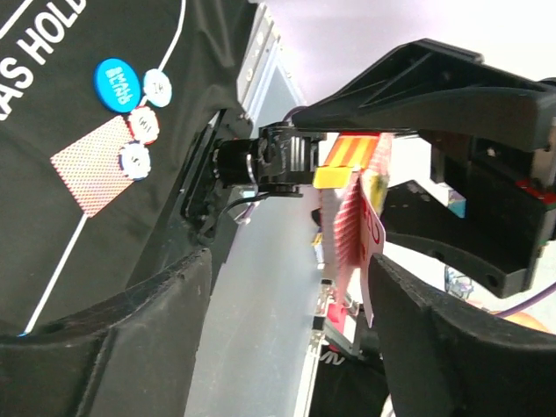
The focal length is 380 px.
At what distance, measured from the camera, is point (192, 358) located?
132mm

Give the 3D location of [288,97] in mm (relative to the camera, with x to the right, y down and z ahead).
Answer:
(21, -211, 719)

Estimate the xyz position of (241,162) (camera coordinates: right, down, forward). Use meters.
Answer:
(-0.046, -0.057, 0.482)

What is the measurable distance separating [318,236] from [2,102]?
640 millimetres

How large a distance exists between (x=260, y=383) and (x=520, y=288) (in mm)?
530

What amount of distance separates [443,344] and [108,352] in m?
0.065

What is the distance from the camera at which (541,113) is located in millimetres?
134

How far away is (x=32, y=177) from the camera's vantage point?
30.6 centimetres

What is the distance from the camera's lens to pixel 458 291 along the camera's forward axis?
233.9 cm

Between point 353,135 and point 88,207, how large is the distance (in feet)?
0.867

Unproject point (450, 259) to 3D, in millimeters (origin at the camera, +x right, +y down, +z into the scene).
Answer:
(97, 29, 210)

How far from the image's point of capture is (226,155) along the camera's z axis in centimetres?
49.4

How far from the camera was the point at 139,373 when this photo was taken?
3.35 inches

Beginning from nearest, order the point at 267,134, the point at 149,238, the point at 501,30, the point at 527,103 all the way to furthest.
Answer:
the point at 527,103 → the point at 149,238 → the point at 267,134 → the point at 501,30

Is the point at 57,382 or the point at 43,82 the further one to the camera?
the point at 43,82

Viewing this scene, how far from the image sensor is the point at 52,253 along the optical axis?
32.1cm

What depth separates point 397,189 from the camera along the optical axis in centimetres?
24.4

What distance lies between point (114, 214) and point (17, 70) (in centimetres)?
14.2

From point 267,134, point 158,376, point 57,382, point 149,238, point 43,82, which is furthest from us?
point 267,134

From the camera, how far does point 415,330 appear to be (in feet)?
0.306

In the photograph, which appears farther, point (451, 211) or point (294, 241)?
point (294, 241)

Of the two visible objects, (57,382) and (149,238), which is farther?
(149,238)

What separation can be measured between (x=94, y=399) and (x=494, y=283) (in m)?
0.193
